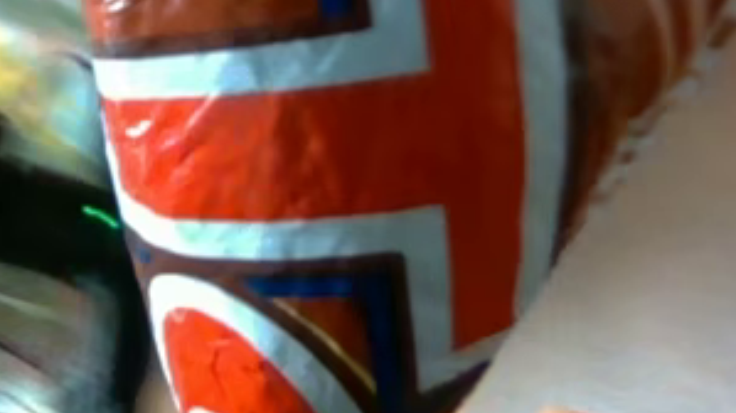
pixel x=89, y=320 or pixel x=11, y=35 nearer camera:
pixel x=89, y=320
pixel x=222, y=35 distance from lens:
0.054m
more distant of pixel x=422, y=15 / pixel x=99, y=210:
pixel x=99, y=210
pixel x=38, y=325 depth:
0.473m
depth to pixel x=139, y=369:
0.417m
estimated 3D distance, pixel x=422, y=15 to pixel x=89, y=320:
0.421m
